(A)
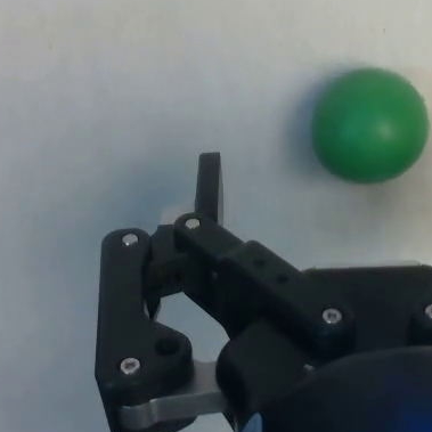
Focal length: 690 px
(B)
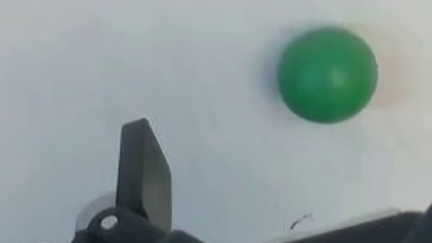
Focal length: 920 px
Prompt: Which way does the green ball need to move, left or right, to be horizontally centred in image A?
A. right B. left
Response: B

